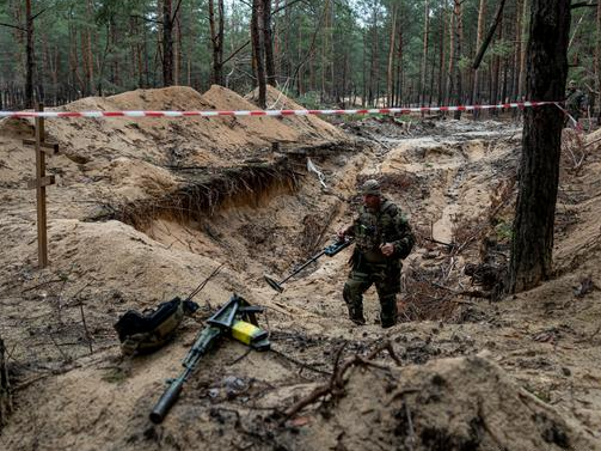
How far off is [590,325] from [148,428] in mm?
3490

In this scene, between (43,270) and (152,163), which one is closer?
(43,270)

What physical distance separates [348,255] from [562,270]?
4.80 metres

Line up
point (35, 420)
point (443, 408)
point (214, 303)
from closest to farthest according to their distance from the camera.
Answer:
point (443, 408) → point (35, 420) → point (214, 303)

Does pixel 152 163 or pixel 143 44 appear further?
pixel 143 44

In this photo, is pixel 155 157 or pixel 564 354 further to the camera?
pixel 155 157

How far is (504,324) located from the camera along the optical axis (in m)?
4.34

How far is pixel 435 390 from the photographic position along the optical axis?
7.58 ft

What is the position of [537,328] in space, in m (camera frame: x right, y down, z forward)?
(1.98, 0.86, 4.18)

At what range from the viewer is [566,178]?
913 centimetres

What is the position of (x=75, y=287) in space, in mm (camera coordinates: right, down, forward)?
(-2211, 612, 4945)

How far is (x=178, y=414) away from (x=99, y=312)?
2255 mm

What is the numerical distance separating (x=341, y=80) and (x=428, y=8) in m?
24.3

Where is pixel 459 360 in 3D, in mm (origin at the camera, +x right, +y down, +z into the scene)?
(773, 656, 2432)

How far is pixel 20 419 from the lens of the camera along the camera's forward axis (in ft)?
9.31

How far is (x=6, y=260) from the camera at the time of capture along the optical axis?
551cm

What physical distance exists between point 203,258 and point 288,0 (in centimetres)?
4106

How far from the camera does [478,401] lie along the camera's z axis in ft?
7.47

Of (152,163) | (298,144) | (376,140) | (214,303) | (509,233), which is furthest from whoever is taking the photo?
(376,140)

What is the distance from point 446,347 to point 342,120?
18.8 m

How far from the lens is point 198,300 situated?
4.87 metres

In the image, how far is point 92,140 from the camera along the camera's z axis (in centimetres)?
941

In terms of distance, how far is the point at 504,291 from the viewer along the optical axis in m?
5.26
